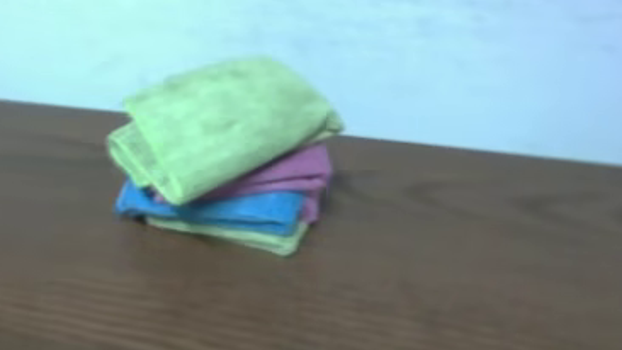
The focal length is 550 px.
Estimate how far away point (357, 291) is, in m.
0.44
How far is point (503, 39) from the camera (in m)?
0.58
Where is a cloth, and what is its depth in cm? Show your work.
Pixel: (231, 112)
Edge pixels: (121, 166), (306, 81)
Apparent size = √((306 - 121)² + (166 - 81)²) = 204 px
Real size ≈ 16.5 cm
Depth = focal length · real size / apparent size = 550 · 16.5 / 204 = 44.5 cm
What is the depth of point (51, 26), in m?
0.66
